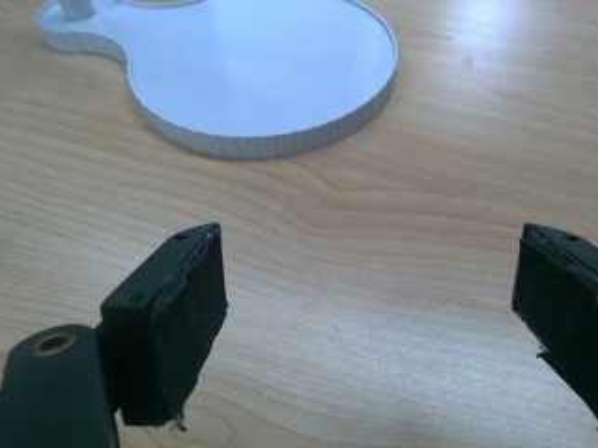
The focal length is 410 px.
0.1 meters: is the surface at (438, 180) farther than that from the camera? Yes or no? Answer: yes
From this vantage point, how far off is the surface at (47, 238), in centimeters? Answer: approx. 20.3 centimeters
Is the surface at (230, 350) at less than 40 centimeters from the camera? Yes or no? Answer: yes
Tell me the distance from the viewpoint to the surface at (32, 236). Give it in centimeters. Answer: approx. 20.4 centimeters
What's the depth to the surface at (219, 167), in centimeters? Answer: approx. 22.2 centimeters
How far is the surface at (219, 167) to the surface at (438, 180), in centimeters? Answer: approx. 11.6 centimeters
